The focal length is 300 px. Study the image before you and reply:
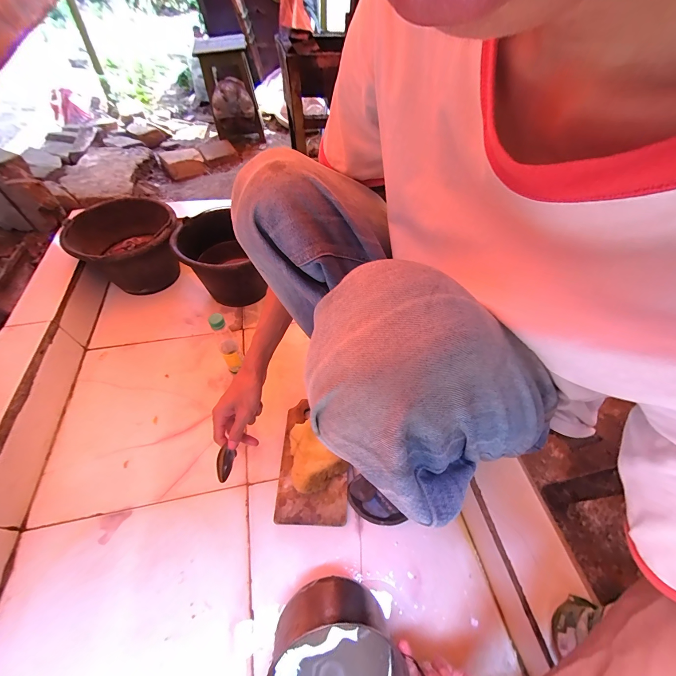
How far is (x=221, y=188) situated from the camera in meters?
1.63

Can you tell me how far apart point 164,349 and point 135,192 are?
4.085 feet

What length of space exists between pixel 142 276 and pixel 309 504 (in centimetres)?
77.0

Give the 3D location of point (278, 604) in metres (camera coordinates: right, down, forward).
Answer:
(-0.097, 0.436, 0.492)

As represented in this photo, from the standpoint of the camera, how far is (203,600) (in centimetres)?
49.0

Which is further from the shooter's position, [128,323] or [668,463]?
[128,323]

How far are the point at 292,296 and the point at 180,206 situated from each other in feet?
2.93

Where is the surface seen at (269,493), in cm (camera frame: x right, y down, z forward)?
(-13.4, 30.3, 58.8)

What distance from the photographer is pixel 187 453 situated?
2.001 feet

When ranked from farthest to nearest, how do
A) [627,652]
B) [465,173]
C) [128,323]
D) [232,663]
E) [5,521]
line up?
[128,323] > [5,521] > [232,663] > [627,652] > [465,173]

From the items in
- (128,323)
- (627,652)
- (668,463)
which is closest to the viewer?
(668,463)

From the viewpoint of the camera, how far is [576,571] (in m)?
0.45

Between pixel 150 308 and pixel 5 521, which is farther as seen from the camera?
pixel 150 308

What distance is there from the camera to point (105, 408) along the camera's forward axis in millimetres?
673

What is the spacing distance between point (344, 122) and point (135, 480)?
69.7 centimetres

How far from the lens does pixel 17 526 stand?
52.6 centimetres

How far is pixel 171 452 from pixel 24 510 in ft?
0.82

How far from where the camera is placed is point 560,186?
0.15m

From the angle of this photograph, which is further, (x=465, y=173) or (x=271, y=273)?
(x=271, y=273)

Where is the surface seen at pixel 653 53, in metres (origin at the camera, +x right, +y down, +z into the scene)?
(0.127, -0.115, 0.121)

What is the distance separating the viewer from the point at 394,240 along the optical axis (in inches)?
13.33

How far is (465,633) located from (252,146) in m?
2.52

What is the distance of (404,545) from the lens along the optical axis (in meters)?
0.55
